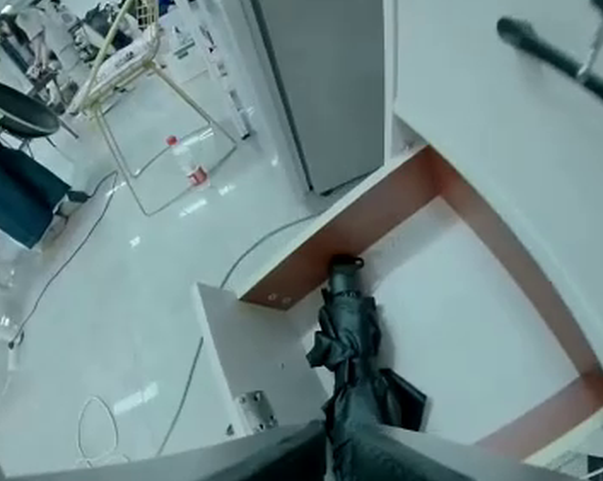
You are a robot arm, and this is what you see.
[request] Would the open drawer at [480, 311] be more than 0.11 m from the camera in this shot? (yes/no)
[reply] Yes.
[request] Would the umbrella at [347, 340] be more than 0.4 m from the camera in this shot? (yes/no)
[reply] No.
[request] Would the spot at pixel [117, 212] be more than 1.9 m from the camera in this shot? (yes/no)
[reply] No.
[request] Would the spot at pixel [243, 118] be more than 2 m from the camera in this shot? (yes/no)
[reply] No.
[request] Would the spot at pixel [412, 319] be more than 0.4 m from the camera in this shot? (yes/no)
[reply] No.
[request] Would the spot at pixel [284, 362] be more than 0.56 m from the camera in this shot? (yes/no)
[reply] No.
